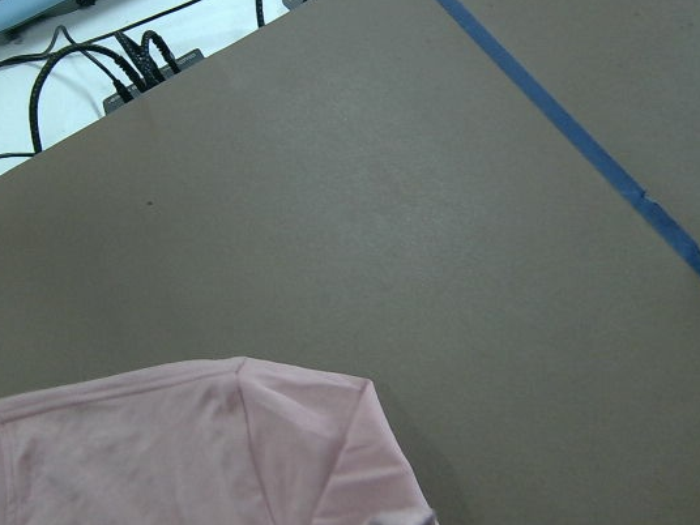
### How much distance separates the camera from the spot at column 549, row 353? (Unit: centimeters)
27.0cm.

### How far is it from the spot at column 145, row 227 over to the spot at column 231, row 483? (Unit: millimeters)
147mm.

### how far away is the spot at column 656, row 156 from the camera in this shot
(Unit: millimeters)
299mm.

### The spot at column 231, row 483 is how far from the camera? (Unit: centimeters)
26.7cm.

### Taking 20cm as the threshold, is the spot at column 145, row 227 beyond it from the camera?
Yes.

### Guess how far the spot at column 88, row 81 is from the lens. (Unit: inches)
20.8in.

